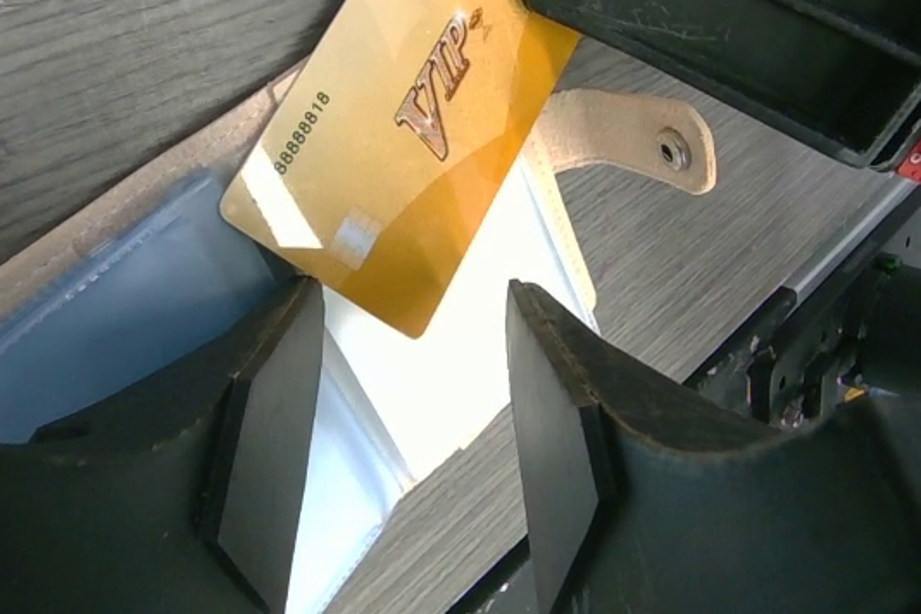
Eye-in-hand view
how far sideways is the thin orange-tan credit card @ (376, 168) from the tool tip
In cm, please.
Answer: left: 0.6 centimetres
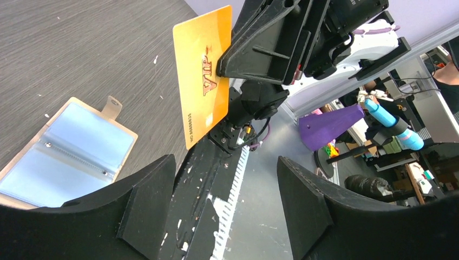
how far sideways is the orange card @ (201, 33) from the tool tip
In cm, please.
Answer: left: 1.2 centimetres
